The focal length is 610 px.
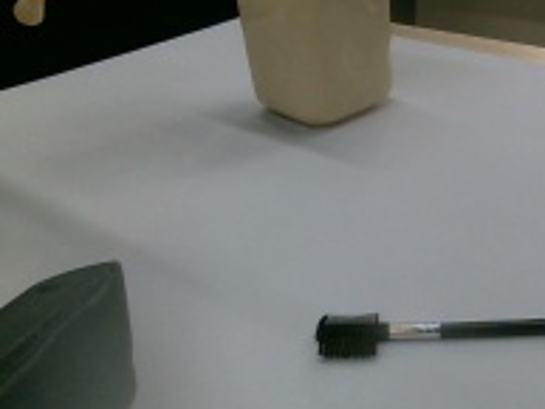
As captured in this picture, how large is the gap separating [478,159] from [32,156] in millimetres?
304

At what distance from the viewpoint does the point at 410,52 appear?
542 millimetres

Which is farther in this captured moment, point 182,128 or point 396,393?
point 182,128

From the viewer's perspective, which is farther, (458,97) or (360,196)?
(458,97)

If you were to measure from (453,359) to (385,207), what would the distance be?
118mm

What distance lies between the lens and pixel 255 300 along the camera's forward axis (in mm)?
274

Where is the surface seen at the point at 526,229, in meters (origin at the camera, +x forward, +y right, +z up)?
(0.284, 0.124, -0.012)

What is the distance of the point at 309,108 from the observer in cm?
41.7

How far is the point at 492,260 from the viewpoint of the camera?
10.53 inches

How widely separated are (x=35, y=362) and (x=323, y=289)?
8.42 inches

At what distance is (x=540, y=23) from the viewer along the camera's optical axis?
1.500m

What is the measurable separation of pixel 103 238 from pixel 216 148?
0.112 meters

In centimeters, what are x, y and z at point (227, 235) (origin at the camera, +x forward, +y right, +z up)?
(32.6, -2.2, -1.7)

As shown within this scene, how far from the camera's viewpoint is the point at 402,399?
210 millimetres

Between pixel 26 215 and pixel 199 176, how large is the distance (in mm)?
100

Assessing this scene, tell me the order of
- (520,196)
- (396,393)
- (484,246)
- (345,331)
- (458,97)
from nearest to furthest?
(396,393) → (345,331) → (484,246) → (520,196) → (458,97)

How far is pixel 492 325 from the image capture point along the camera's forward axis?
0.745 feet

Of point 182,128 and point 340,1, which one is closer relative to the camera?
point 340,1

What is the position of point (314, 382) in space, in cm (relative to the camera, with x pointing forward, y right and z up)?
(22.5, 1.6, -6.6)

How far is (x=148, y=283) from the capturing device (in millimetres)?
300

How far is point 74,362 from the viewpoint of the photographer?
2.83 inches

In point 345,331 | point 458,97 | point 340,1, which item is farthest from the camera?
point 458,97

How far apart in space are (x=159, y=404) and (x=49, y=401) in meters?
0.172
